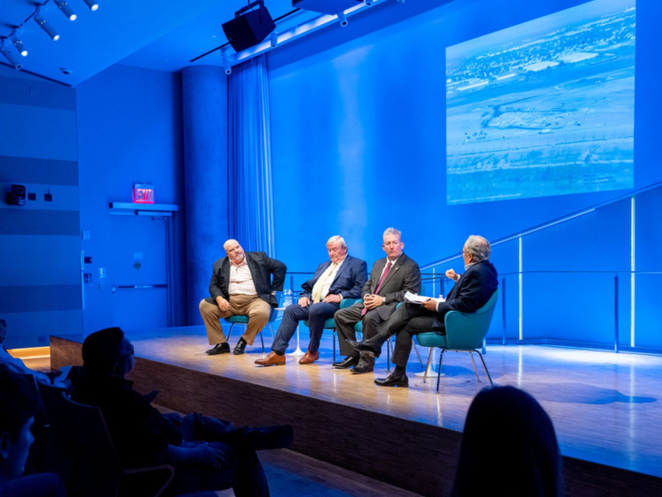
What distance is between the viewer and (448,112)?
7897mm

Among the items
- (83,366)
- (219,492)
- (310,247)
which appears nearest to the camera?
(83,366)

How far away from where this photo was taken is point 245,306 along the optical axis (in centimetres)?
614

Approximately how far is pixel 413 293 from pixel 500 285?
2595 millimetres

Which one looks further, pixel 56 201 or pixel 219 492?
pixel 56 201

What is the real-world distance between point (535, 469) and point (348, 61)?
8.47 metres

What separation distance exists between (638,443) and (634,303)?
3658 millimetres

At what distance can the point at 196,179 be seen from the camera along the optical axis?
10044mm

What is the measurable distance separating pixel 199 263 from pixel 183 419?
746cm

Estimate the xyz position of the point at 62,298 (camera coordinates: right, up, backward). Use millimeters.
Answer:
(-3497, -651, -8563)

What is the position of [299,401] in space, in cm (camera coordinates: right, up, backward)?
(-20, -95, -414)

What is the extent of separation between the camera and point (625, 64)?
6.46 meters

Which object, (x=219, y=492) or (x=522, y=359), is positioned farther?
(x=522, y=359)

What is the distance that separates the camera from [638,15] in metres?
6.38

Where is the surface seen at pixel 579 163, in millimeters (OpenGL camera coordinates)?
(2506, 863, -6830)

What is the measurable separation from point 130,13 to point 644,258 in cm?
551

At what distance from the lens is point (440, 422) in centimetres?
343

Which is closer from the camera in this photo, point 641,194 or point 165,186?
point 641,194

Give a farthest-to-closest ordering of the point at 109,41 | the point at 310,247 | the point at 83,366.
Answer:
the point at 310,247
the point at 109,41
the point at 83,366

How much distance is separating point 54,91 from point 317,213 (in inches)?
152

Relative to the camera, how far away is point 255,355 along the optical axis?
6112 millimetres

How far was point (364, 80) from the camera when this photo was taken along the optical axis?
29.0 ft

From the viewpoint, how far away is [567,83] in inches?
272
